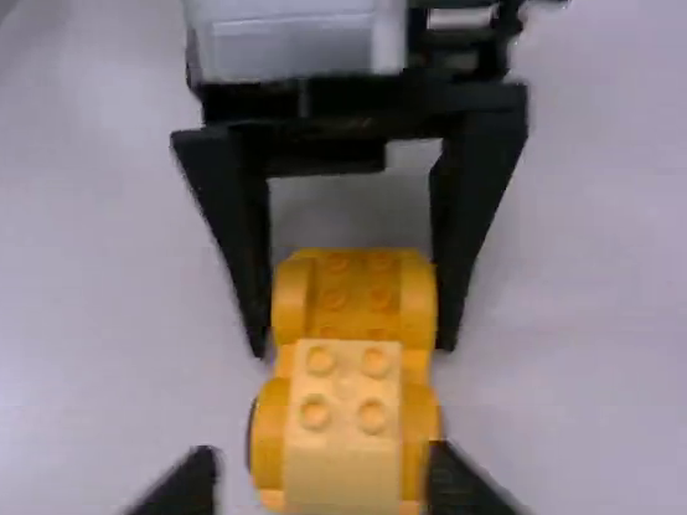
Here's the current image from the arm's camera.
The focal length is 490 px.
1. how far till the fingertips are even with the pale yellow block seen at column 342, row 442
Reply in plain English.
Counting only the direction the gripper points, the pale yellow block seen at column 342, row 442 is ahead of the jaw tips by 3 cm.
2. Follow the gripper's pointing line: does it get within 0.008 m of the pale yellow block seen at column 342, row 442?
no
